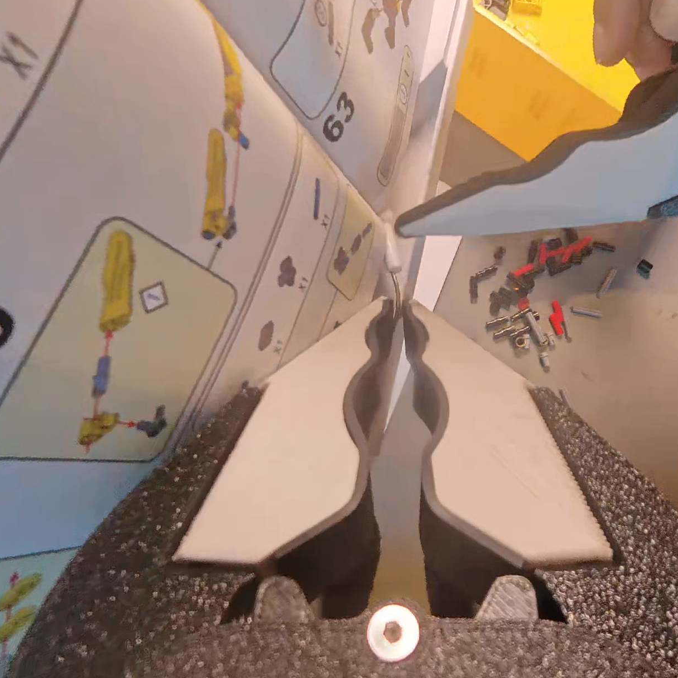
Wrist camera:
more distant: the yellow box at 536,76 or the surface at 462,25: yellow box at 536,76
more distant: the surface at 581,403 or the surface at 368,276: surface at 581,403
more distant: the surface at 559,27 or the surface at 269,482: surface at 559,27
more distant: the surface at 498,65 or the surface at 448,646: surface at 498,65
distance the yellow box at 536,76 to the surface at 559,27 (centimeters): 14.3
